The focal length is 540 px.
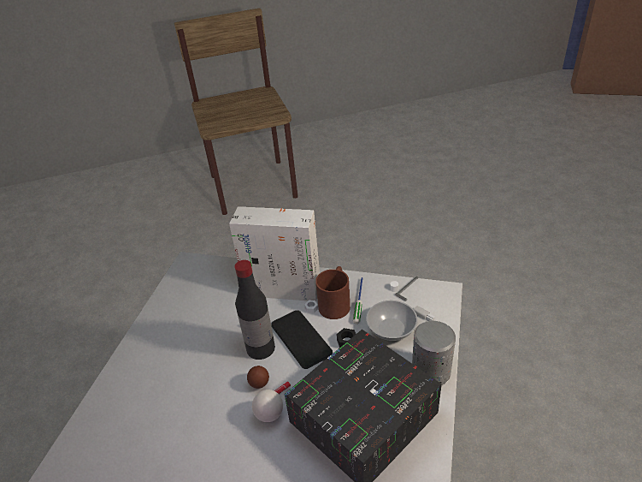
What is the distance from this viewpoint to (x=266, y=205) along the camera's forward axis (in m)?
2.815

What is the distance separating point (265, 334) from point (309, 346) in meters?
0.101

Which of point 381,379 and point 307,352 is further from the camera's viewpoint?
point 307,352

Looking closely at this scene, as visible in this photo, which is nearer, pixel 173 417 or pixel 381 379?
pixel 381 379

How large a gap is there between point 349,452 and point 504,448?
1.063 meters

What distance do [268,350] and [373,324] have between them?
22.4cm

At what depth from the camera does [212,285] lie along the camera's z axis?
4.178 ft

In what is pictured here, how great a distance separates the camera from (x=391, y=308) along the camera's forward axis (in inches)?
45.41

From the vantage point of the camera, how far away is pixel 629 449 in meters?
1.667

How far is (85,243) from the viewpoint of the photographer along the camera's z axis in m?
2.666

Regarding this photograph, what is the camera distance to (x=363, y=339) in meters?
1.003

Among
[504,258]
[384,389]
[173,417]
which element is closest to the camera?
[384,389]

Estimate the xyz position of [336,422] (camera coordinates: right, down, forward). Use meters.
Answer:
(0.025, 0.295, 0.873)

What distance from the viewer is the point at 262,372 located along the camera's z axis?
101.8 cm

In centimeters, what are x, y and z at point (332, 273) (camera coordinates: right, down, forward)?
(2.6, 7.1, 117.0)

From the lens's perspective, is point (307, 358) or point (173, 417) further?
point (307, 358)

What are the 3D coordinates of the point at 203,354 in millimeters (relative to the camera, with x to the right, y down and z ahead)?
(-243, 236, 1112)

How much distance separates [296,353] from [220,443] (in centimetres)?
23.1

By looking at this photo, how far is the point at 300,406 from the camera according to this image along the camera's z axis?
2.955 ft

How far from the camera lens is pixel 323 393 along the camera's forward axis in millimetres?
917

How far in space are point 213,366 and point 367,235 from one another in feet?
5.143

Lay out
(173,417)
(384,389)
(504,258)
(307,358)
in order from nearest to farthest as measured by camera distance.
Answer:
(384,389), (173,417), (307,358), (504,258)

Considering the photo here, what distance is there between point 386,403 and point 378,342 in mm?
130
